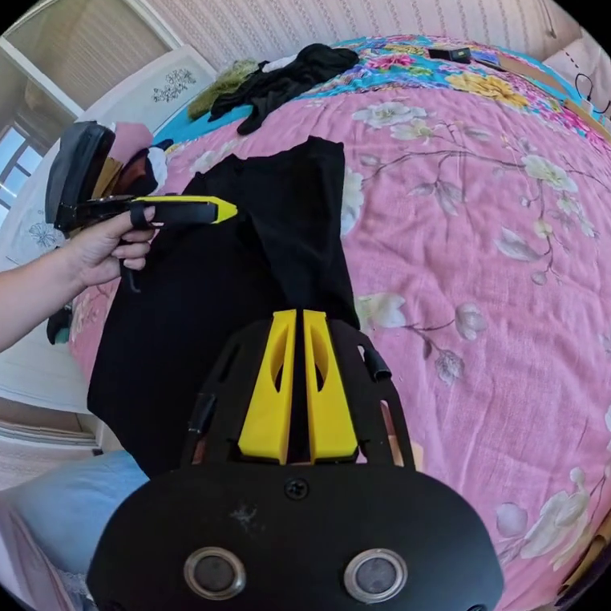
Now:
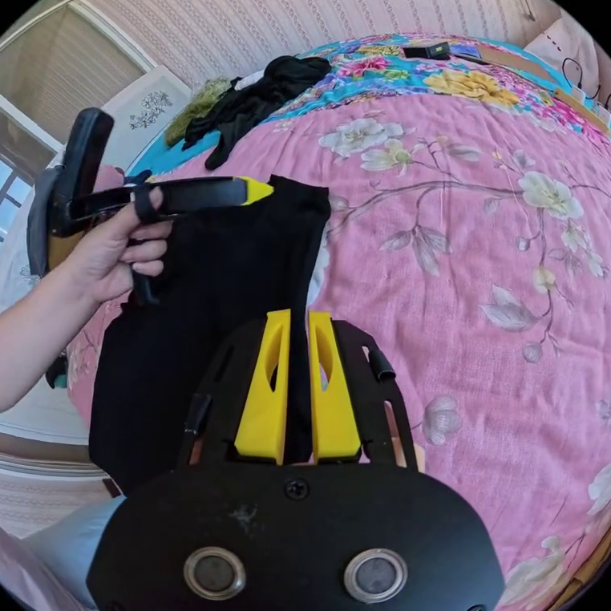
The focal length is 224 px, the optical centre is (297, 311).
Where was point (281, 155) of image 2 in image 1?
[316, 124]
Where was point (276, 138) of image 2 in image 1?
[309, 111]
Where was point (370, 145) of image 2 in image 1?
[397, 121]
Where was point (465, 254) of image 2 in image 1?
[478, 203]
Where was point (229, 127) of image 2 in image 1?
[262, 100]
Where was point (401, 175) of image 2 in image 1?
[425, 144]
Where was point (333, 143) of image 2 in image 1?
[365, 117]
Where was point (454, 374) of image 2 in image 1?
[475, 287]
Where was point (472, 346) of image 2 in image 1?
[489, 266]
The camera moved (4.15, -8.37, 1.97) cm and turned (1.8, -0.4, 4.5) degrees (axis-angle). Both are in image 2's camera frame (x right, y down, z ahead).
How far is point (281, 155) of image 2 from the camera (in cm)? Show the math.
Match in image 1: (316, 124)
Lens distortion: too large to triangulate
Estimated depth ~ 35.6 cm
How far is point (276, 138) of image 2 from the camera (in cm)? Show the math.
Match in image 1: (309, 111)
Lens distortion: too large to triangulate
Estimated depth ~ 39.9 cm
